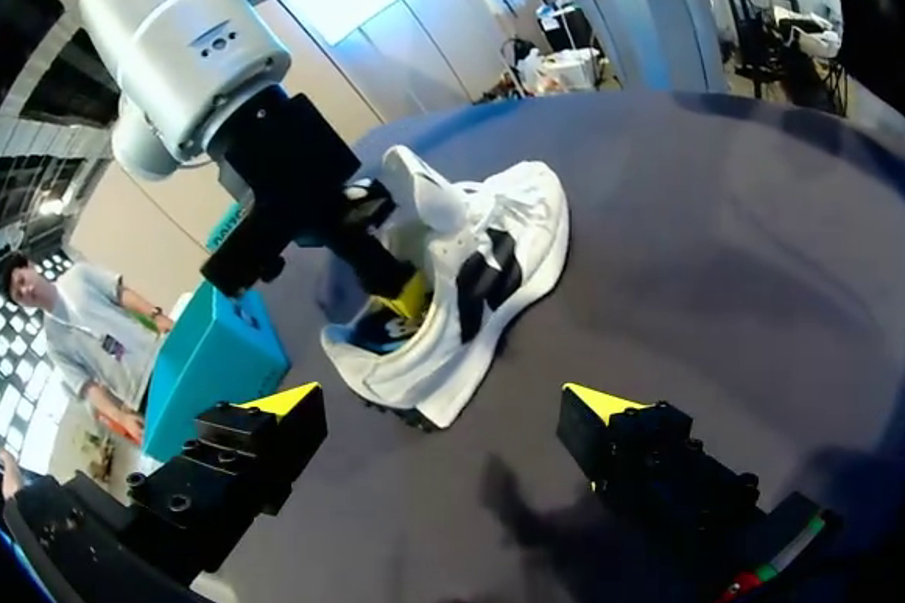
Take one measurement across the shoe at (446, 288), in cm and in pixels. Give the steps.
Physical size ≈ 20.2 cm
Edge pixels: (403, 409), (485, 180)
Size in pixels = √((485 − 403)² + (409 − 180)²) = 243 px
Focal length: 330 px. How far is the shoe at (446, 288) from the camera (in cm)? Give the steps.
Depth = focal length × physical size / size in pixels = 330 × 20.2 / 243 = 27.4 cm
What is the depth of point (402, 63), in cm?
212.7
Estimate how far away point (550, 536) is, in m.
0.157
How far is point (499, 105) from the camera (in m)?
0.622
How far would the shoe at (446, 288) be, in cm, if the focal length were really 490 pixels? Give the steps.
Depth = focal length × physical size / size in pixels = 490 × 20.2 / 243 = 40.7 cm
